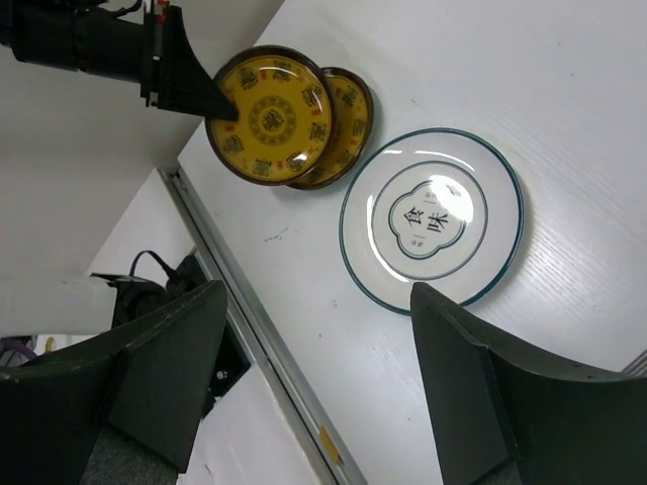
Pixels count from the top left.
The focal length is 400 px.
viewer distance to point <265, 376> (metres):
0.465
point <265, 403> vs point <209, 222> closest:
point <265, 403>
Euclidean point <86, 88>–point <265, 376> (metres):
0.451
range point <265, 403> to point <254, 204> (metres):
0.251
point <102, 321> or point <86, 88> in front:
point <102, 321>
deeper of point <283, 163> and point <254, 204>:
point <254, 204>
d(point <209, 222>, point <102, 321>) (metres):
0.219
